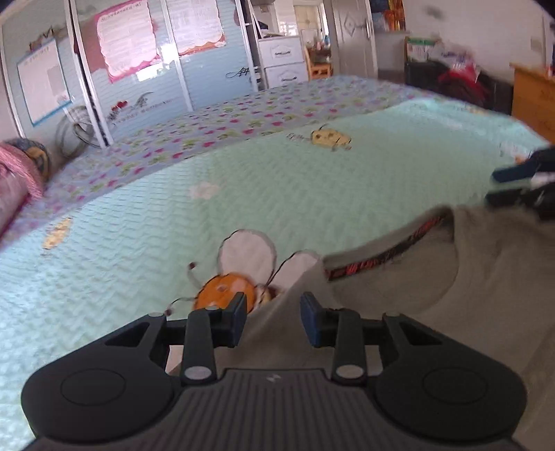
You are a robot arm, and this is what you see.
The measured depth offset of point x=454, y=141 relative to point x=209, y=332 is 315 millimetres.
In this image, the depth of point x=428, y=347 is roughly 62 millimetres.
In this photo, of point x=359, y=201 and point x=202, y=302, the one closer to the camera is point x=202, y=302.
